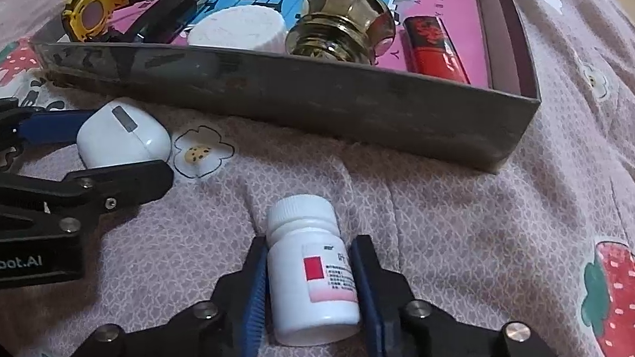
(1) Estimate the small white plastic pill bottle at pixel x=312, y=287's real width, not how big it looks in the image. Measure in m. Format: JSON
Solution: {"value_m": 0.025}
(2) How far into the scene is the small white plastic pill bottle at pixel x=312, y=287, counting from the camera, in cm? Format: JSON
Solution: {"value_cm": 8.8}
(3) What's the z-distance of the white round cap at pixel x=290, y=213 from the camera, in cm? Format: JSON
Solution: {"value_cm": 10.8}
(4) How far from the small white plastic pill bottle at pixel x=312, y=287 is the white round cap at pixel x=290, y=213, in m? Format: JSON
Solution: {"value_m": 0.028}
